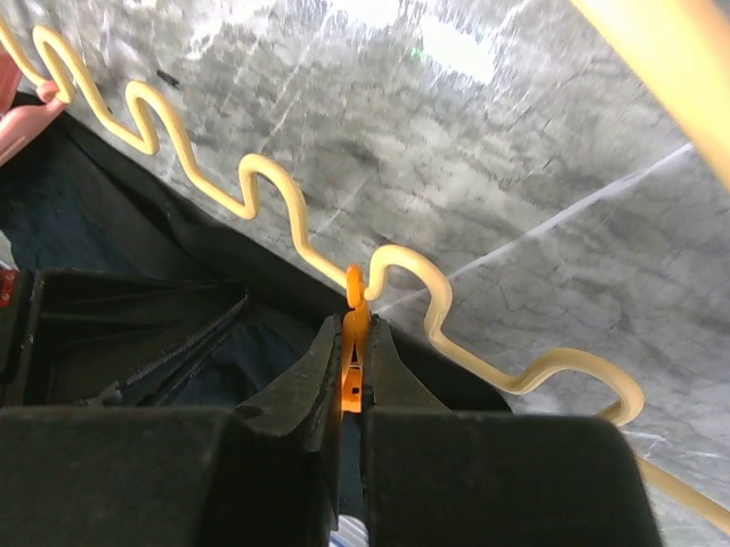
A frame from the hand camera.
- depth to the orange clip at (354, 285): 13.8 centimeters
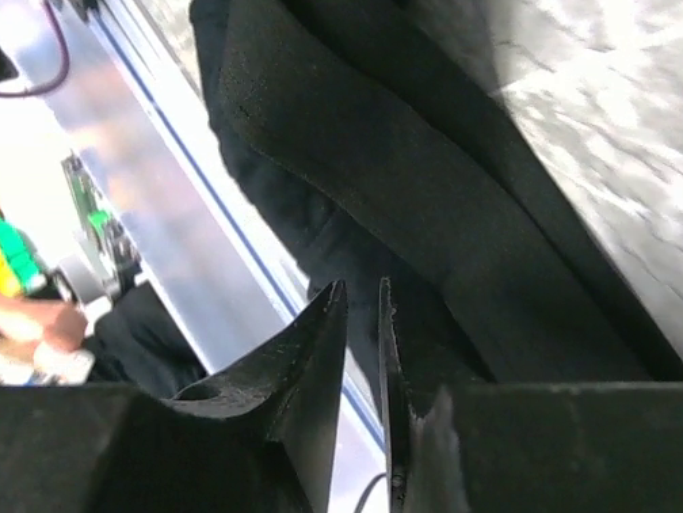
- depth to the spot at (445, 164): 14.9 centimeters
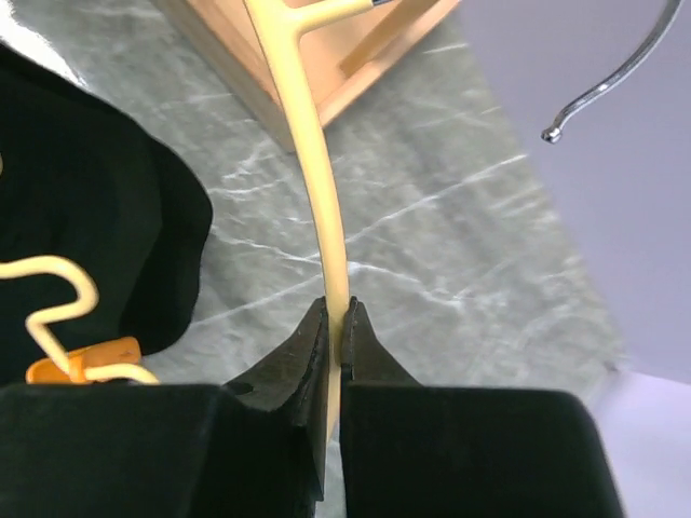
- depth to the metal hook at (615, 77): 39.0 centimeters
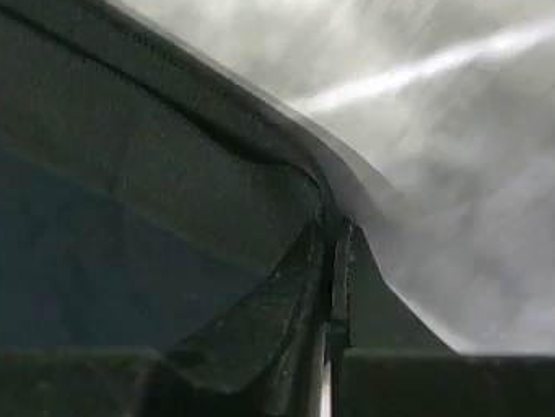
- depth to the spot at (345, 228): 14.0 centimeters
